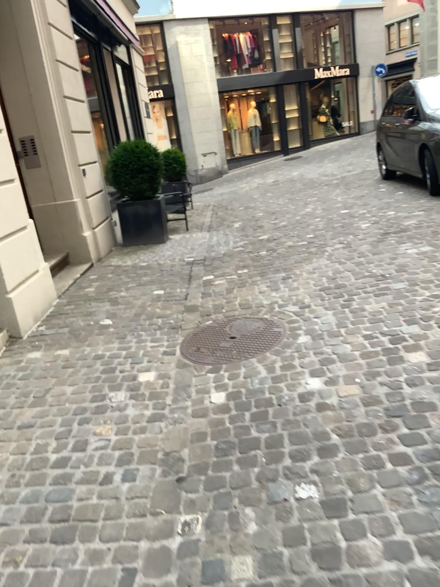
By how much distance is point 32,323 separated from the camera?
12.2 ft

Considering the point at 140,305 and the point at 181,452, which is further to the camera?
the point at 140,305

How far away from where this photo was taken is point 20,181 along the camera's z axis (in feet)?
12.7

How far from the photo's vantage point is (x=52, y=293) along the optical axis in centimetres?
426

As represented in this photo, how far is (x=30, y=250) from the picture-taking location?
3.84 m

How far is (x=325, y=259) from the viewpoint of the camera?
4367 millimetres

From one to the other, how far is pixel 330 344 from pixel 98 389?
135cm

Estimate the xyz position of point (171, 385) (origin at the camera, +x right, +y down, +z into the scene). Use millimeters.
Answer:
(-264, 551, 2770)

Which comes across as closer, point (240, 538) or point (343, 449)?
point (240, 538)

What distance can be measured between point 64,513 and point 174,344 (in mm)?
1510

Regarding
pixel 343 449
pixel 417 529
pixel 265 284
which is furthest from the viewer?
pixel 265 284

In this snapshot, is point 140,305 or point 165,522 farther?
point 140,305

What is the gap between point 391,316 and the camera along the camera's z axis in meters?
3.01

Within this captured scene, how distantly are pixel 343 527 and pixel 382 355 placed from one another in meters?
1.15

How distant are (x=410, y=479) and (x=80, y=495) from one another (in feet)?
4.20

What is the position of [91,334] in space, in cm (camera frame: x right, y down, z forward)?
(-93, 35, 359)

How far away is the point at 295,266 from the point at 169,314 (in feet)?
4.13

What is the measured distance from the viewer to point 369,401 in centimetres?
225

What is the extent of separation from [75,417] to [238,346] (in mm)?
1072

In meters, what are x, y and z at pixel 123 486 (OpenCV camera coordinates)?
(-0.39, 0.82, 2.03)

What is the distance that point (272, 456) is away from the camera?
2.05 m

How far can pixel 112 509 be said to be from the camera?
1.91 m

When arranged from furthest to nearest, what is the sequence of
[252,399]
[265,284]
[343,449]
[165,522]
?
[265,284]
[252,399]
[343,449]
[165,522]
